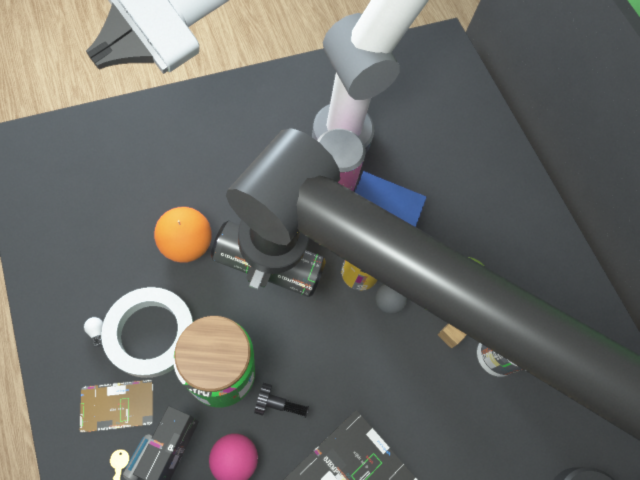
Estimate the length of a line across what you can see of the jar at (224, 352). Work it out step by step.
True span ≈ 8.3 cm
Edge pixels: (188, 389), (245, 331)
Span in pixels = sqrt((245 - 188)^2 + (389 - 331)^2) = 81 px
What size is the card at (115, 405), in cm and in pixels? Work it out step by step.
True span ≈ 8.6 cm
Edge pixels: (80, 409), (151, 402)
Span in pixels = sqrt((151 - 80)^2 + (409 - 402)^2) = 71 px
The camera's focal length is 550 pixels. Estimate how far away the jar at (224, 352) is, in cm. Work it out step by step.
Depth = focal length * true span / span in pixels = 550 * 8.3 / 81 = 56.4 cm
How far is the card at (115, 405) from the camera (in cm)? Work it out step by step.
Depth = focal length * true span / span in pixels = 550 * 8.6 / 71 = 66.6 cm
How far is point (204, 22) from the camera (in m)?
1.747
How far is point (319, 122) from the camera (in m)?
0.830
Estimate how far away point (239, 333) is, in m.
0.590
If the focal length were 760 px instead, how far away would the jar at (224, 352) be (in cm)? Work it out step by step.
Depth = focal length * true span / span in pixels = 760 * 8.3 / 81 = 77.9 cm
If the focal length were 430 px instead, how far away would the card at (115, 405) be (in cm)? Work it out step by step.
Depth = focal length * true span / span in pixels = 430 * 8.6 / 71 = 52.1 cm
